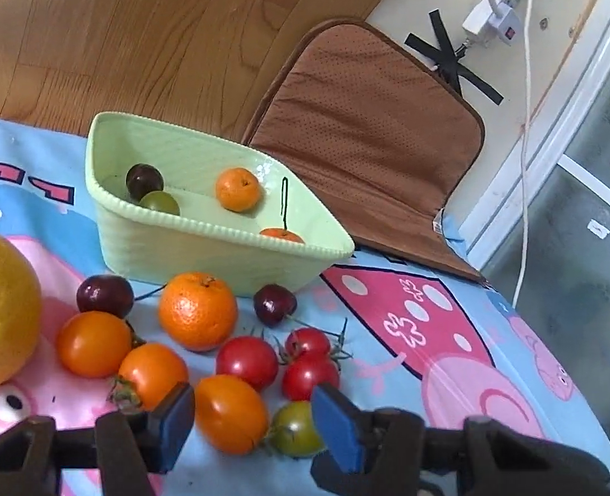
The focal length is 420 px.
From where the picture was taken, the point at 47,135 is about 0.331 m away.
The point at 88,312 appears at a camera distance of 0.159 m.
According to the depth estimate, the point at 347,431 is 0.104 m from the camera.
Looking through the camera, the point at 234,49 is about 0.433 m away.
